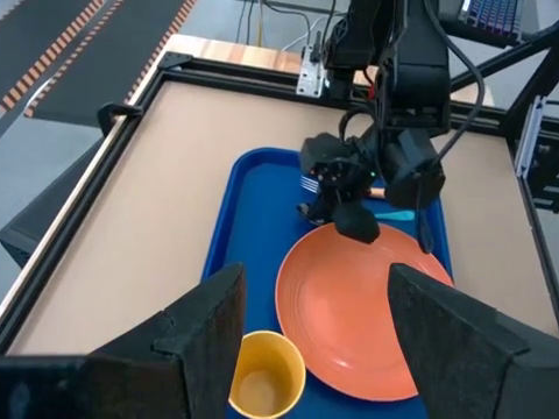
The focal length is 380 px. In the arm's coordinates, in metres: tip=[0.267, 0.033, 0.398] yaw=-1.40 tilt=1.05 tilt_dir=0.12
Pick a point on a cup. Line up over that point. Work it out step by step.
Cup: at (269, 382)
Spot straight below the gripper: below the picture
Offset right in the picture ≈ 0.002 m
Offset up in the picture ≈ 0.091 m
Picture right, in the arm's axes = (cos(yaw), sin(yaw)) = (cos(-1.40), sin(-1.40)) = (0.170, -0.985)
Picture up, in the arm's axes = (-sin(yaw), cos(yaw)) = (0.985, 0.170)
Move = offset right · picture right + offset up · picture up = 0.002 · (0.170, -0.985) + 0.091 · (0.985, 0.170) = (0.090, 0.014) m
Target = tip + move = (0.267, 0.033) + (0.090, 0.014) = (0.357, 0.047) m
Length of the move = √(0.090² + 0.014²) = 0.091 m
Already lined up (within 0.02 m)? 0.091 ≥ 0.02, so no
